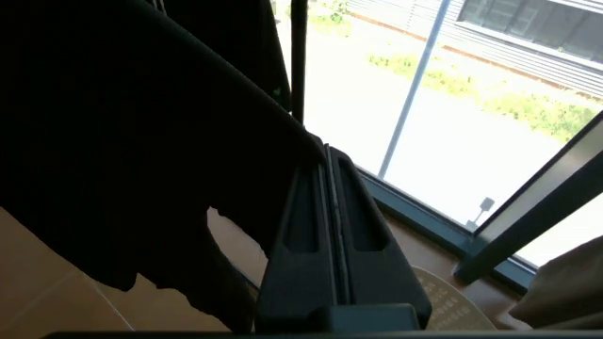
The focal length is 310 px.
How far off is the surface at [445, 254] from the surface at [429, 277]? Close to 0.49 meters.
The surface at [320, 110] or the surface at [463, 180], which one's closer? That's the surface at [463, 180].
If I'm looking through this camera, how far away is the surface at [445, 254]? The depth is 1.28 meters.
What's the range from the camera to the surface at [419, 119]? The depth is 1.23 meters.
